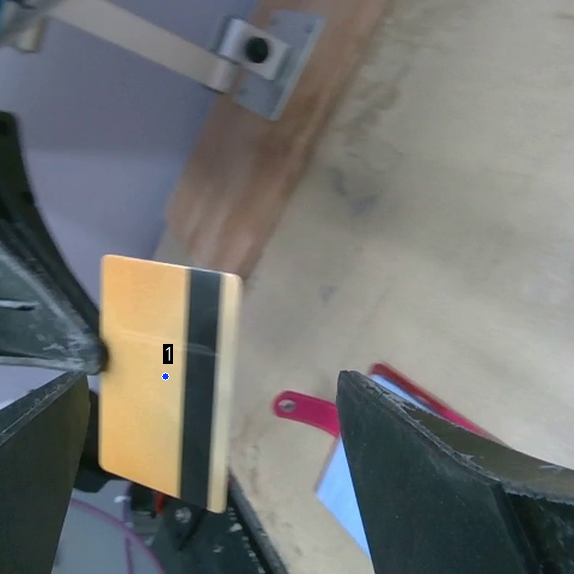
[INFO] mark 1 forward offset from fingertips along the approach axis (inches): 0.8
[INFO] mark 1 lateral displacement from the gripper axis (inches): 0.6 to the left
